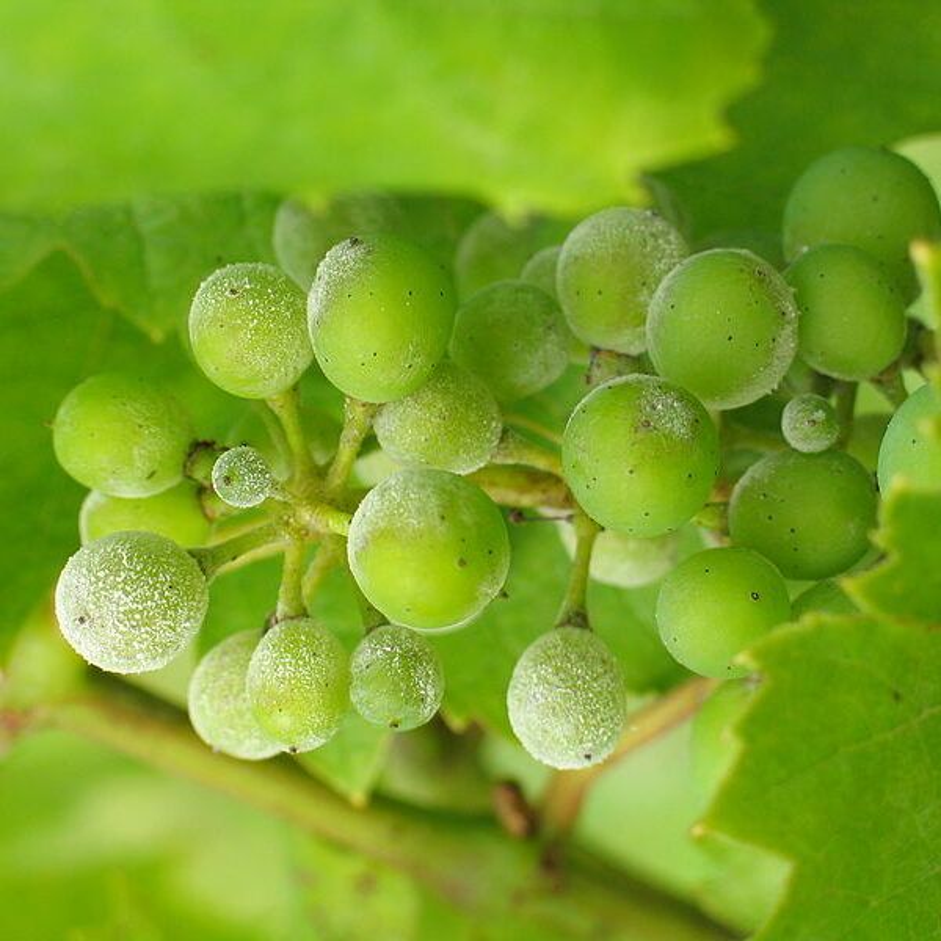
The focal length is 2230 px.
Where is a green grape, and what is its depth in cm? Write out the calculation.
Location: (380, 317)
Edges: (375, 400), (383, 236)
Size in pixels = √((383 − 375)² + (400 − 236)²) = 164 px
Physical size ≈ 1.2 cm
Distance = focal length × physical size / size in pixels = 2230 × 1.2 / 164 = 16.3 cm
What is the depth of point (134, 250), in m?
0.203
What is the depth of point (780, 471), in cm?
17.1
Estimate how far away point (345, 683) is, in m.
0.165
